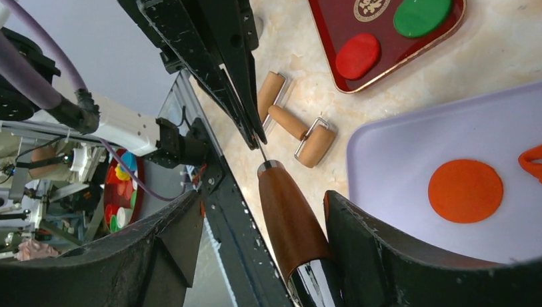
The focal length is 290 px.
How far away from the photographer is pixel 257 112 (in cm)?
21.4

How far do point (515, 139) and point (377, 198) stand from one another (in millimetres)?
146

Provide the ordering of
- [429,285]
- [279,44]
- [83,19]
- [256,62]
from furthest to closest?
[83,19]
[256,62]
[279,44]
[429,285]

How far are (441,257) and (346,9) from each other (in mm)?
437

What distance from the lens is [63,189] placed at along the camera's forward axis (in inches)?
113.18

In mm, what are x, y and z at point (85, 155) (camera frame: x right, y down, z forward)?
(-884, 11, 1361)

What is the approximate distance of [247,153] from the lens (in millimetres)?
558

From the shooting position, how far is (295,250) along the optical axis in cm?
12.2

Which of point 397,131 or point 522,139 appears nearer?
point 522,139

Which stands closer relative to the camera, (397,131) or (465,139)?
(465,139)

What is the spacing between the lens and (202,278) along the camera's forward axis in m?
0.600

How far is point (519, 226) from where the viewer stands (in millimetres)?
253

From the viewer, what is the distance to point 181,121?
0.770 meters

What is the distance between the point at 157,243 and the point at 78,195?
11.277ft

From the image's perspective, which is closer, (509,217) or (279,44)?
(509,217)

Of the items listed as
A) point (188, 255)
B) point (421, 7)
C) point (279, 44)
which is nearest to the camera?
point (188, 255)

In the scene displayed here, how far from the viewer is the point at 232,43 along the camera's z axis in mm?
181

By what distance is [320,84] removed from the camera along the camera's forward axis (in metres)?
0.446

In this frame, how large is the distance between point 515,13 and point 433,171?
0.171 metres

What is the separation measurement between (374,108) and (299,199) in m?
0.268

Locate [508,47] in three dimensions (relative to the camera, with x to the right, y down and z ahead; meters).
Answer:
(0.231, -0.104, 0.279)

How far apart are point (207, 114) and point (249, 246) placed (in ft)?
1.101

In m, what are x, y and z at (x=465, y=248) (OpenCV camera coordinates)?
(0.190, 0.093, 0.280)
